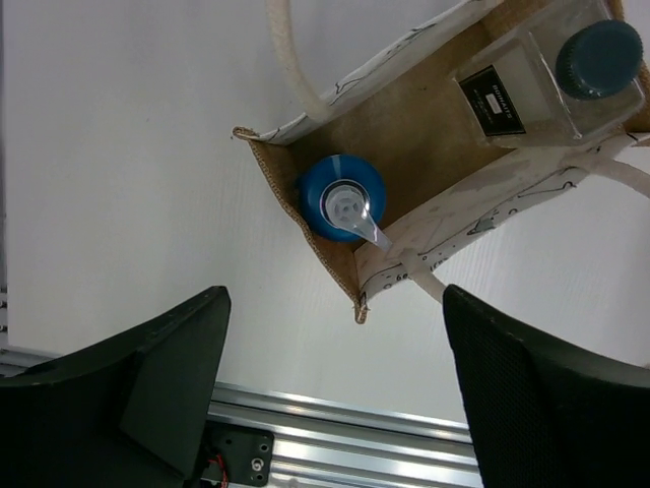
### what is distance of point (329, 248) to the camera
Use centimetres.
25.9 centimetres

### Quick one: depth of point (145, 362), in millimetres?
86 millimetres

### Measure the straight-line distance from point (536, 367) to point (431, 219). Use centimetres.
24.3 centimetres

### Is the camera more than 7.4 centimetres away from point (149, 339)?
yes

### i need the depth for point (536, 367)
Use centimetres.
7.9 centimetres

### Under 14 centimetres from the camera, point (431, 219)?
no

